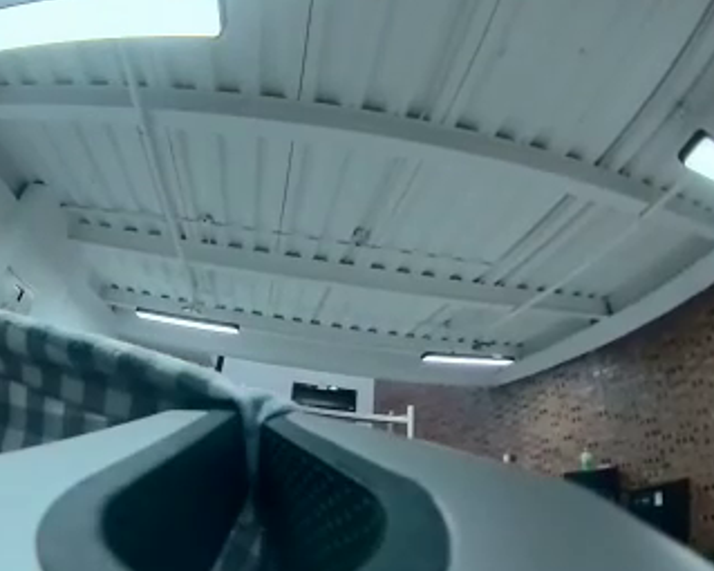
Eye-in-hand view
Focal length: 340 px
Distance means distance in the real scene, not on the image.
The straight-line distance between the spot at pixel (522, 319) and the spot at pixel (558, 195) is 2.10 metres.
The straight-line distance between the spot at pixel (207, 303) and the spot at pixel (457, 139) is 3.35 metres.
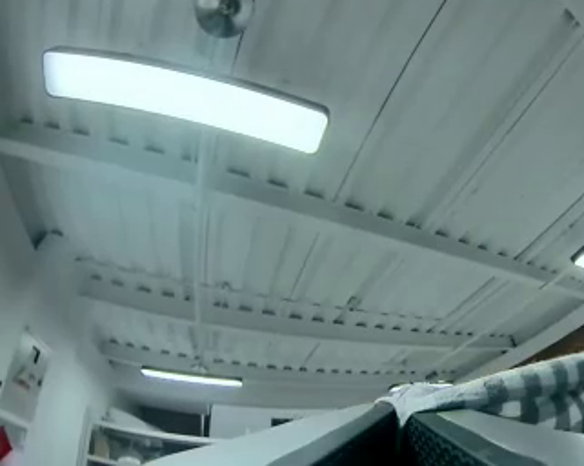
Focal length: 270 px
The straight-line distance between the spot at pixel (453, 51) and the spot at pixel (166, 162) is 1.55 metres.
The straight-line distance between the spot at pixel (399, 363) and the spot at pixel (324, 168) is 3.46 metres.
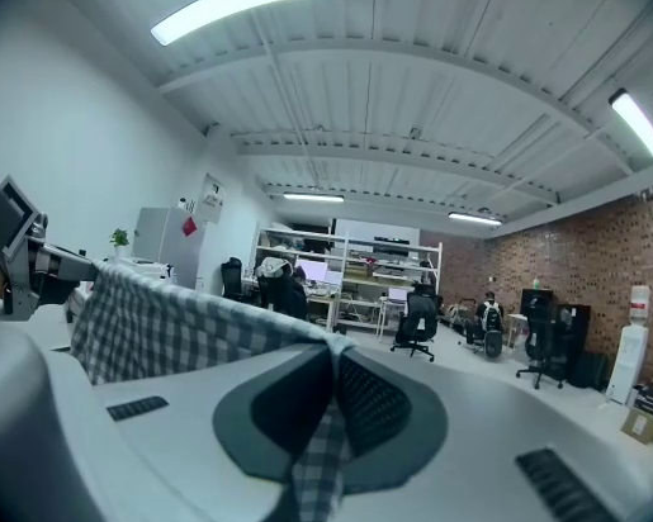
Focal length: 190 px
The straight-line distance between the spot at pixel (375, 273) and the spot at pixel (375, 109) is 2.78 metres.
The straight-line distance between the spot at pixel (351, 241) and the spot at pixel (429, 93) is 2.89 metres.
